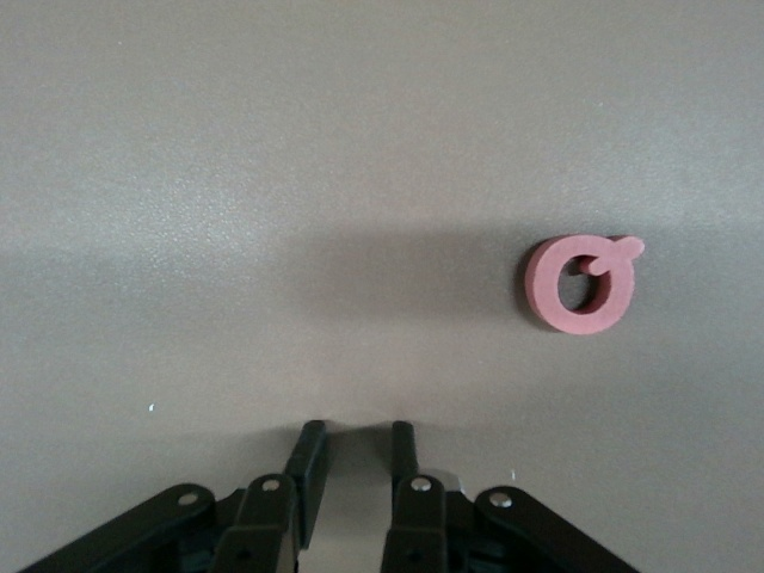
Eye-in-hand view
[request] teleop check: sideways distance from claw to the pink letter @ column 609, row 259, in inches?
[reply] 3.2 in right or so.
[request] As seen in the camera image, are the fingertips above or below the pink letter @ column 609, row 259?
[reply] In the camera image, the fingertips are below the pink letter @ column 609, row 259.
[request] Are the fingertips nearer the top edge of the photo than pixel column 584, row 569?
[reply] Yes.
